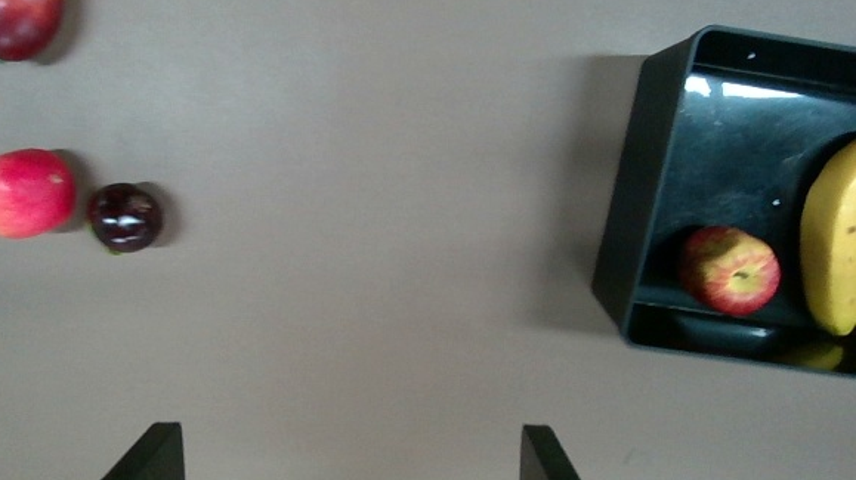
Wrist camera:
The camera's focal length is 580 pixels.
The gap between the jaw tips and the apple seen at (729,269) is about 0.42 m.
